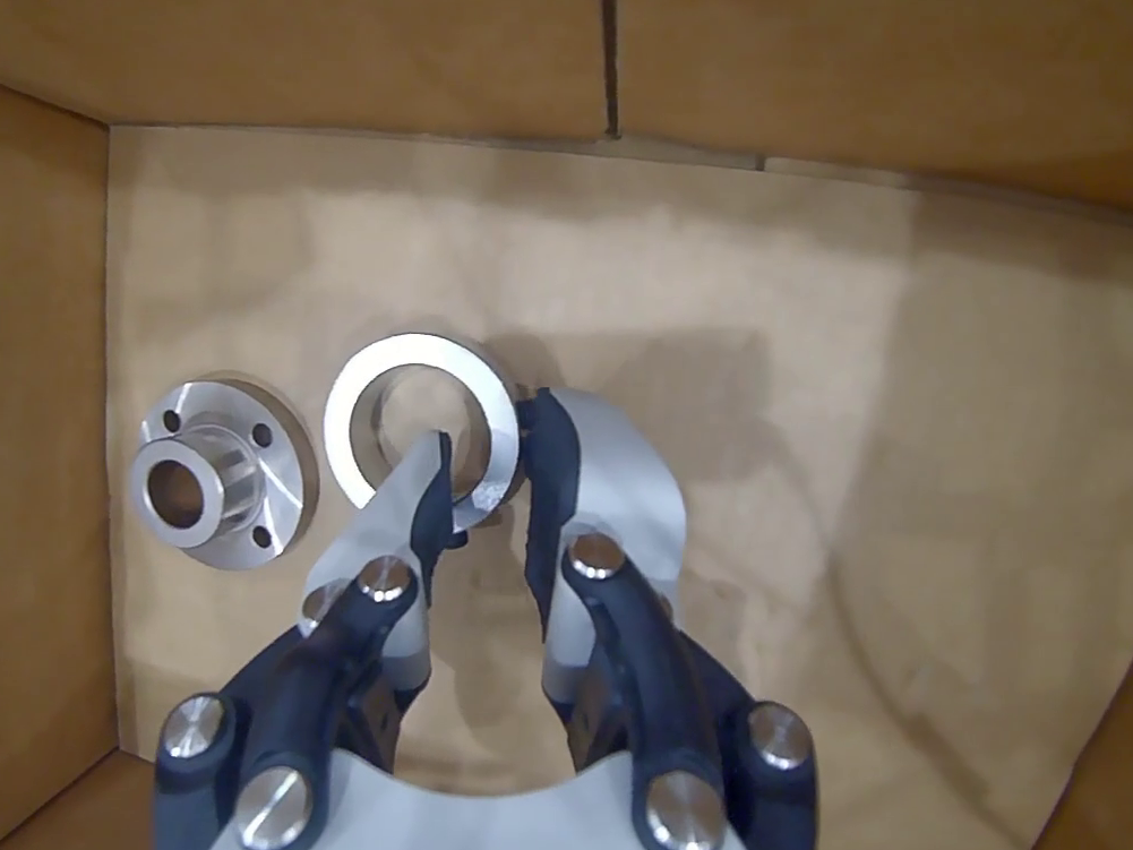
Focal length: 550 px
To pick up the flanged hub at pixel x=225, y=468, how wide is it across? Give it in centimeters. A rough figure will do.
about 6 cm
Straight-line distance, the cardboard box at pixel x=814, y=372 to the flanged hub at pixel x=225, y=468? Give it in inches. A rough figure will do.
about 6 in
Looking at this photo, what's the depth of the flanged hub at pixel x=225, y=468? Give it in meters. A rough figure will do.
about 0.14 m
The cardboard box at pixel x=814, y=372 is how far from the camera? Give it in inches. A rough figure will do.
about 5 in
